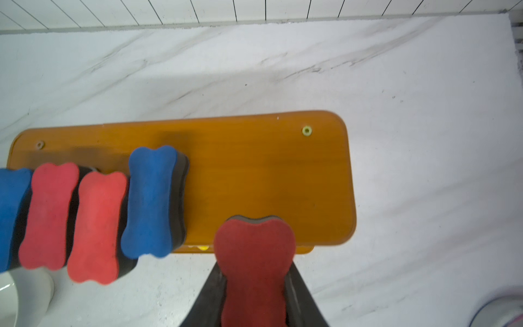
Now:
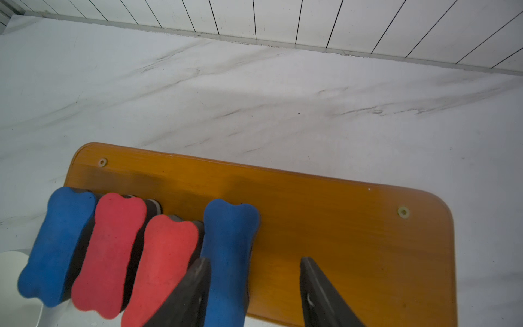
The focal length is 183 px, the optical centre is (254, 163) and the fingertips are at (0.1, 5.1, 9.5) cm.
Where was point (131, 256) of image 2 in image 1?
[69, 213]
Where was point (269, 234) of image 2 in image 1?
[197, 173]
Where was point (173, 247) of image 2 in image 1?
[105, 196]
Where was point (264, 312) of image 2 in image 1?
[200, 238]
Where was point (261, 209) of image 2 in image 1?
[188, 155]
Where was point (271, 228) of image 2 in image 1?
[198, 169]
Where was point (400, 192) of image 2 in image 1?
[303, 115]
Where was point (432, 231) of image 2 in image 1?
[331, 140]
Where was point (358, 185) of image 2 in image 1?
[268, 117]
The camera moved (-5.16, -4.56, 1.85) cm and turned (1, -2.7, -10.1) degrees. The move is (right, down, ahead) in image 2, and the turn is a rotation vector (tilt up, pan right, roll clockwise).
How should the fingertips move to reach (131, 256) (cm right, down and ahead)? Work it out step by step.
Match in image 1: (69, 213)
Lens distortion: small
With the camera's turn undone = (69, 213) rotated by (-1, 2.7, 10.1) degrees = (79, 183)
Shift in y = 183 − 256 = -73 px
Pixels from centre = 183 − 163 = 20 px
Depth = (focal length × move down − pixels from centre × move ahead) ÷ shift = (183 × (-4.56) − 20 × 1.85) ÷ (-73) = (-834.48 − 37) ÷ (-73) = -871.48 ÷ (-73) = 11.9 cm
Right of the camera ≈ -8.0 cm
Down from the camera ≈ 5.7 cm
Offset = (right, down, depth) − fingertips = (-8.0, 5.7, 11.9) − (0.1, 5.1, 9.5) = (-8.1, 0.6, 2.4) cm
Would closing now pinch that exact spot? no
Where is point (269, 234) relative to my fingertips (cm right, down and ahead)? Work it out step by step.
Match in image 1: (197, 173)
Lens distortion: small
With the camera's turn undone = (197, 173) rotated by (-1, 2.7, 10.1) degrees = (205, 167)
Shift in y = 167 − 234 = -67 px
Pixels from centre = 167 − 163 = 4 px
Depth = (focal length × move down − pixels from centre × move ahead) ÷ shift = (183 × (-4.56) − 4 × 1.85) ÷ (-67) = (-834.48 − 7.4) ÷ (-67) = -841.88 ÷ (-67) = 12.6 cm
Right of the camera ≈ 1.1 cm
Down from the camera ≈ 4.5 cm
Offset = (right, down, depth) − fingertips = (1.1, 4.5, 12.6) − (0.1, 5.1, 9.5) = (1.0, -0.6, 3.1) cm
Would closing now pinch that exact spot? no
